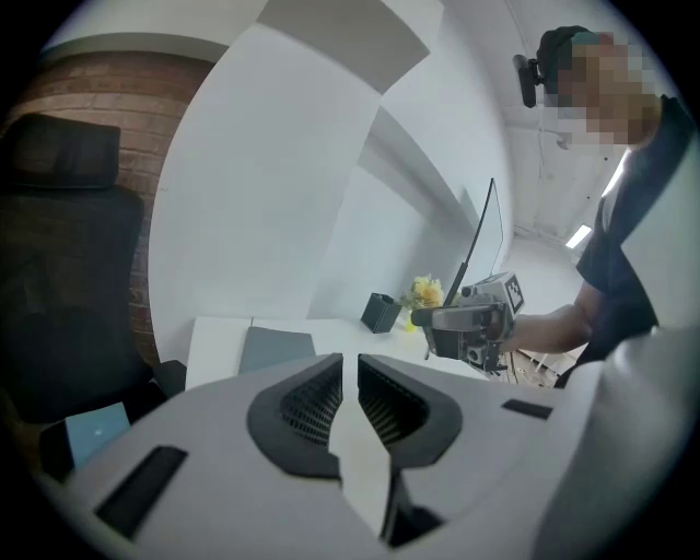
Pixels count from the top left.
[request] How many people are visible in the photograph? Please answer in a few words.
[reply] One person
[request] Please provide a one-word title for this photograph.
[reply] Workspace
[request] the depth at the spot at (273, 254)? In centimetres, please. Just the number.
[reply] 37.1
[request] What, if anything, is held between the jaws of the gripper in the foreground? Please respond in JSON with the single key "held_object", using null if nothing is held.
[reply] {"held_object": null}
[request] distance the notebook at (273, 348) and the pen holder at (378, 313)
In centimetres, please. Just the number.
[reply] 35.2
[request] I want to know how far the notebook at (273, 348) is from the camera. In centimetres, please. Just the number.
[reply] 32.3
